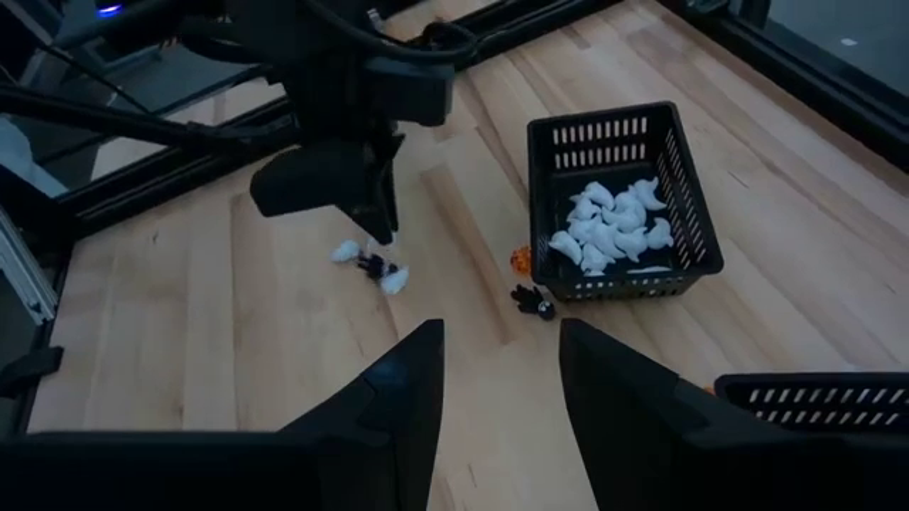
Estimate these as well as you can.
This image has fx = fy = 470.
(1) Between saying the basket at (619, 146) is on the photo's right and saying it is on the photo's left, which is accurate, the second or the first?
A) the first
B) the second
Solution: A
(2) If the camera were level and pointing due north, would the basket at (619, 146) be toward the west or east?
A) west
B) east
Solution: B
